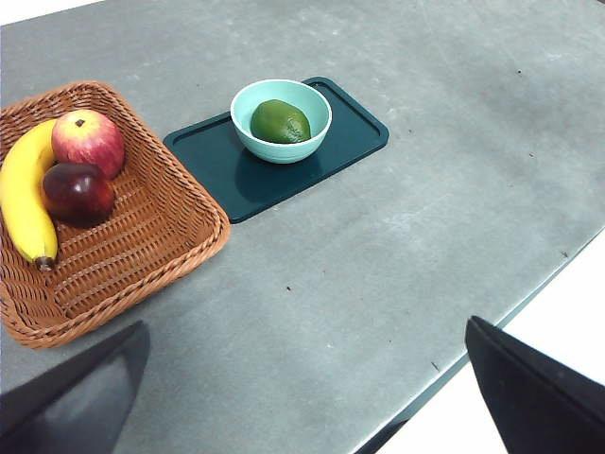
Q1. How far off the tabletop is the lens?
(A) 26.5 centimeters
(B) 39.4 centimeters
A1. B

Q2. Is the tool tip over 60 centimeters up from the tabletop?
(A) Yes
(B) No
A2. B

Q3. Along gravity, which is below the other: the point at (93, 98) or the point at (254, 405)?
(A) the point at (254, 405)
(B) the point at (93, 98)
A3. A

